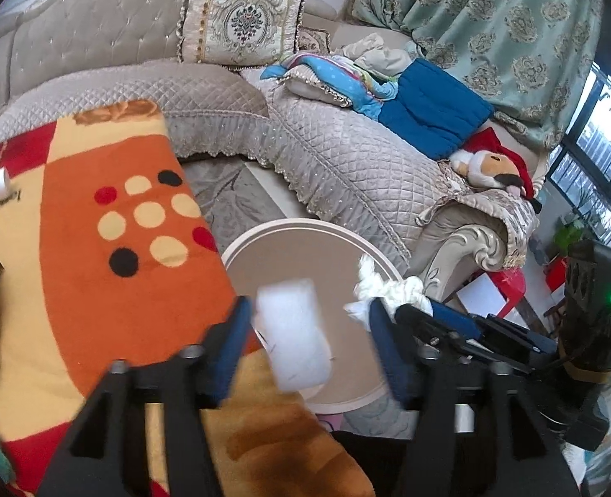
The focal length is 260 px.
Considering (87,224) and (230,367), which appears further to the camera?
(87,224)

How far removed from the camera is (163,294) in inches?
6.82

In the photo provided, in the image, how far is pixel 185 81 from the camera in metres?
0.773

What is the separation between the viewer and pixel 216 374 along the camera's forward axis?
0.073 metres

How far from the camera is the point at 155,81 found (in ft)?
2.326

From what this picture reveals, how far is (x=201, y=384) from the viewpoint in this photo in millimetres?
68

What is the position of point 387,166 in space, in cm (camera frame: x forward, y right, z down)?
(68.8, 23.4, -23.2)

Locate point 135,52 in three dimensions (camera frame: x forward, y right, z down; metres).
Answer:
(0.811, -0.883, -0.997)

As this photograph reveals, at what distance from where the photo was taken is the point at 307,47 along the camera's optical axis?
1.299 m

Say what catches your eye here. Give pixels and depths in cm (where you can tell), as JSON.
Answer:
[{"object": "white foam block", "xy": [293, 336]}, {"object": "round beige bin", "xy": [270, 235], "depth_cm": 35.5}, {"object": "quilted grey corner sofa", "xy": [346, 169], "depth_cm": 75.5}, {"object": "plush toy", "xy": [496, 169], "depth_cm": 70.5}]

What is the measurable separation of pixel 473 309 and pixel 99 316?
0.926 m

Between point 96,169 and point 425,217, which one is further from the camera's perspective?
point 425,217

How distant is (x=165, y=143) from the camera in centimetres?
29.9

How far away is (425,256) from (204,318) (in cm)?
61.5

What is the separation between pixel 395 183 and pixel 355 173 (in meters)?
0.129

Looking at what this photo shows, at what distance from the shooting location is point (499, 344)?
0.142 metres

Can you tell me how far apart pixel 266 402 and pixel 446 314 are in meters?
0.141

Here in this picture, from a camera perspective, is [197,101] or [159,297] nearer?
[159,297]
